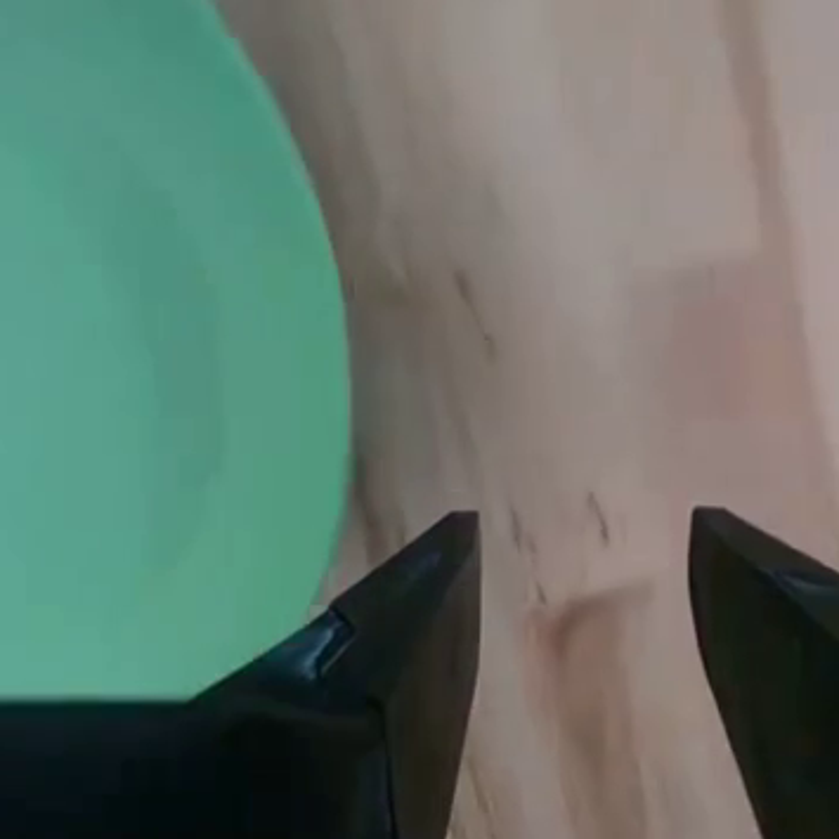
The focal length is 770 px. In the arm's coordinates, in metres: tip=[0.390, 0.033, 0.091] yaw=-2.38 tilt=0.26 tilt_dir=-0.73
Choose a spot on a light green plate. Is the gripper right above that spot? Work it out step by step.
Light green plate: at (57, 374)
Spot straight below the gripper: (557, 444)
Error right in the picture ≈ -0.135 m
Error up in the picture ≈ 0.019 m
Picture right, in the arm's axes = (cos(yaw), sin(yaw)) = (cos(-2.38), sin(-2.38)) = (-0.724, -0.690)
Picture up, in the arm's axes = (-sin(yaw), cos(yaw)) = (0.690, -0.724)
Move = error right · picture right + error up · picture up = -0.135 · (-0.724, -0.690) + 0.019 · (0.690, -0.724) = (0.111, 0.079) m
Target = tip + move = (0.390, 0.033) + (0.111, 0.079) = (0.501, 0.112) m
Length of the move = √(0.111² + 0.079²) = 0.136 m
Lined up (within 0.02 m)? 0.136 ≥ 0.02, so no
